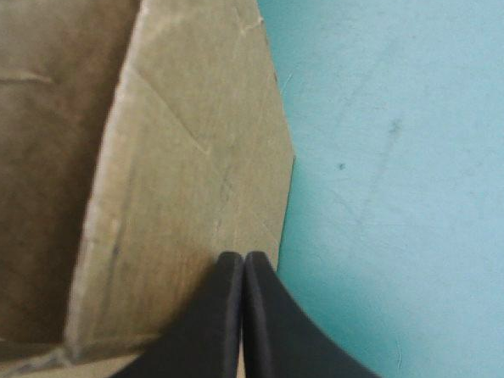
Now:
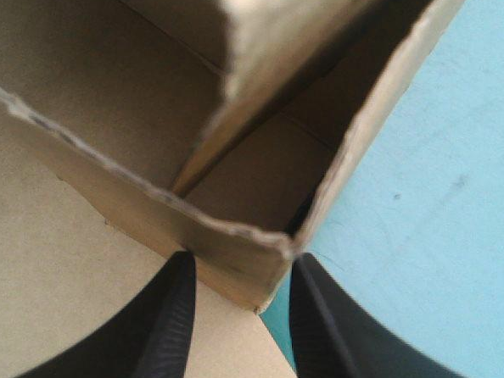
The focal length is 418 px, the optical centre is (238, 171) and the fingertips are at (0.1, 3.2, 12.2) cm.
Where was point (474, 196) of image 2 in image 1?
[413, 135]
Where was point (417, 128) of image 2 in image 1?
[337, 94]
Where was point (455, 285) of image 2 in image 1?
[428, 227]
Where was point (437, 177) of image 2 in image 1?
[372, 132]
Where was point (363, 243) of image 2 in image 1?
[328, 223]
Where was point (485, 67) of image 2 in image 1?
[378, 10]
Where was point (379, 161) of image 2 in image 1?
[313, 139]
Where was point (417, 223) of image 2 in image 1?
[370, 183]
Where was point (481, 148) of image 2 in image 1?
[402, 87]
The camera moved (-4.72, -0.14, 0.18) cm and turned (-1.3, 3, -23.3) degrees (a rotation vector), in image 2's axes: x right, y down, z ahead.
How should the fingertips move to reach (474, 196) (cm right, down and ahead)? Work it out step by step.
In image 1: (413, 135)
Lens distortion: small
Without the rotation = (413, 135) rotated by (1.3, -3, 23.3) degrees = (390, 193)
Disparity in x = 390 - 474 = -84 px
Pixels from centre = 390 - 238 = 152 px
Depth = (focal length × move right - pixels from centre × move ahead) / disparity = (418 × (-4.72) - 152 × 0.18) / (-84) = (-1972.96 - 27.36) / (-84) = -2000.32 / (-84) = 23.8 cm
Right of the camera = (x - centre x) × depth / focal length = (474 - 238) × 23.8 / 418 = 13.4 cm
Down from the camera = (y - centre y) × depth / focal length = (196 - 171) × 23.8 / 418 = 1.4 cm
Offset = (right, down, depth) - fingertips = (13.4, 1.4, 23.8) - (0.1, 3.2, 12.2) = (13.3, -1.8, 11.6) cm
If I closed now, would that point be between the fingertips? no
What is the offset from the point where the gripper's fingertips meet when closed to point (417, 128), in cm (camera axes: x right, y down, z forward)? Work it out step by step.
In image 1: (337, 94)
Lens distortion: small
Without the rotation = (337, 94) rotated by (1.3, -3, 23.3) degrees = (339, 126)
Disparity in x = 339 - 417 = -78 px
Pixels from centre = 339 - 238 = 101 px
Depth = (focal length × move right - pixels from centre × move ahead) / disparity = (418 × (-4.72) - 101 × 0.18) / (-78) = (-1972.96 - 18.18) / (-78) = -1991.14 / (-78) = 25.5 cm
Right of the camera = (x - centre x) × depth / focal length = (417 - 238) × 25.5 / 418 = 10.9 cm
Down from the camera = (y - centre y) × depth / focal length = (128 - 171) × 25.5 / 418 = -2.6 cm
Offset = (right, down, depth) - fingertips = (10.9, -2.6, 25.5) - (0.1, 3.2, 12.2) = (10.8, -5.8, 13.3) cm
If I closed now, would that point be between the fingertips? no
